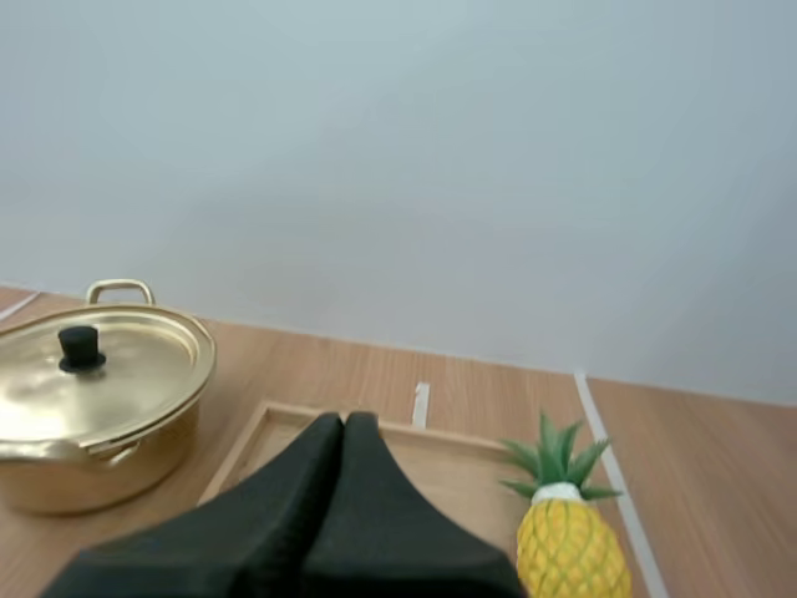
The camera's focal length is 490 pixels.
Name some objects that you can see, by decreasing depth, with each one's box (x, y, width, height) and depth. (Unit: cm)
- wooden tray: [199, 402, 330, 160], 36.5 cm
- gold metal pot: [0, 280, 215, 233], 30.4 cm
- yellow toy pineapple: [503, 414, 128, 184], 25.5 cm

